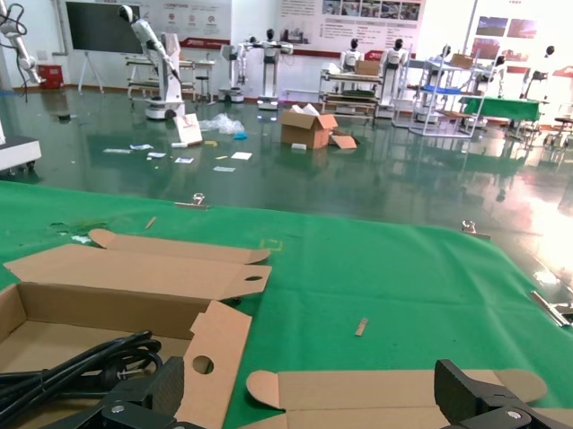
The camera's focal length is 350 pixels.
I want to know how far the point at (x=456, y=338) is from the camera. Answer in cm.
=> 43.7
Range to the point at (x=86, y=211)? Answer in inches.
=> 27.5
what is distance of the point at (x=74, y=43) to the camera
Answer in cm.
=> 532.0
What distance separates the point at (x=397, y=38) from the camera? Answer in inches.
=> 209.1
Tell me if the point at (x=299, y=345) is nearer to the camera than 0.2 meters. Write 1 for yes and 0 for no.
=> 0
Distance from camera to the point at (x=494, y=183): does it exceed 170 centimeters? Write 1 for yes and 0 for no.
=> 1
